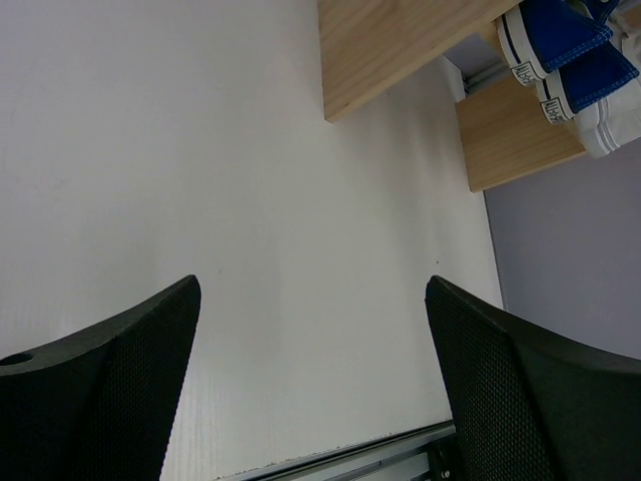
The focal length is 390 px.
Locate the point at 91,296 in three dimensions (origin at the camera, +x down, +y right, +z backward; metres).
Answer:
(0.037, -0.161, -0.273)

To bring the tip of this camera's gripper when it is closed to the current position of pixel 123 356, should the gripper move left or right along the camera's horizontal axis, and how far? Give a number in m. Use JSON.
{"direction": "left", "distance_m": 0.044}

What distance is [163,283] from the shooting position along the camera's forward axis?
31.0 centimetres

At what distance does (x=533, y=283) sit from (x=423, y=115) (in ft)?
1.33

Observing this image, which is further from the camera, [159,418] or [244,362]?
[244,362]

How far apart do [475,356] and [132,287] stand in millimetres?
261

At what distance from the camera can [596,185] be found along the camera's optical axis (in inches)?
28.86

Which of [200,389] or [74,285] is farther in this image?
[200,389]

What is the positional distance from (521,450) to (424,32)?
1.367 feet

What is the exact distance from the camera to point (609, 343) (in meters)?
0.69

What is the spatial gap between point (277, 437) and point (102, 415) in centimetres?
29.4

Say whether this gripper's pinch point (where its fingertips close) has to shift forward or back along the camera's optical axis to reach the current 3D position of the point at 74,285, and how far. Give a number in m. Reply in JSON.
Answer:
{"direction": "forward", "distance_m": 0.118}

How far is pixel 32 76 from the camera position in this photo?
0.928ft

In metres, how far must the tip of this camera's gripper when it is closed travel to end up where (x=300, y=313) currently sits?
0.26

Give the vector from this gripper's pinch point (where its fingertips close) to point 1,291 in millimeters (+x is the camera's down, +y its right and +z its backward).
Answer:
(12, -194, -90)

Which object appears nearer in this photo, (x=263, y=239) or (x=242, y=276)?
(x=242, y=276)

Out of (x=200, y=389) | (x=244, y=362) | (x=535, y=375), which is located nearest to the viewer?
(x=535, y=375)

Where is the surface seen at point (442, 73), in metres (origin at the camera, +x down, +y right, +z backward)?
(-0.348, 0.249, -0.805)

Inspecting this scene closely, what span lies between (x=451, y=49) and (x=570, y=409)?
914mm

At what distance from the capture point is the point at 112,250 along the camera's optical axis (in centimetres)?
29.0

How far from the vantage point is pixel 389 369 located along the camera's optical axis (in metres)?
0.47

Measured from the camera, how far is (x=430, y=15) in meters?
0.40

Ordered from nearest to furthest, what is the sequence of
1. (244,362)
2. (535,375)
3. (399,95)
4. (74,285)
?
(535,375) → (74,285) → (244,362) → (399,95)

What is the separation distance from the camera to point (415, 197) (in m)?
0.61

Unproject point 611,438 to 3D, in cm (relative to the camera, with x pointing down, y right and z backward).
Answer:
(3.1, 4.5, -6.1)

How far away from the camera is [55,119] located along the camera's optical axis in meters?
0.29

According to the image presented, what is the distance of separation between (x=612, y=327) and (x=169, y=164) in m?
0.77
